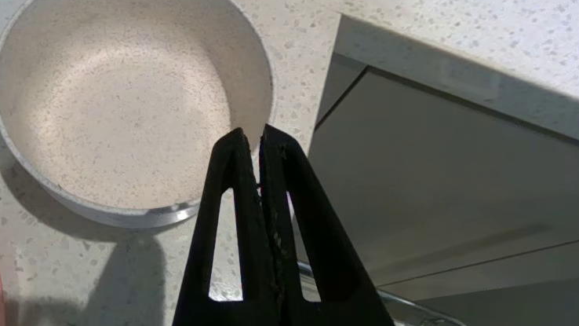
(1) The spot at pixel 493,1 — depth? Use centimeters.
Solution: approximately 33.8 cm
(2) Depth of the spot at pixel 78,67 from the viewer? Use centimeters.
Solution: approximately 23.6 cm
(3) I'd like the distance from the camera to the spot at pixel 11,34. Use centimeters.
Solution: approximately 18.8 cm
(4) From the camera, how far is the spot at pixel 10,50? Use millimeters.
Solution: approximately 191 mm
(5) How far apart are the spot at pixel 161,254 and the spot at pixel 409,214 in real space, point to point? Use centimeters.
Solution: approximately 40.7 cm
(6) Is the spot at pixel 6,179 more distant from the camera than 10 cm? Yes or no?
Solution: yes
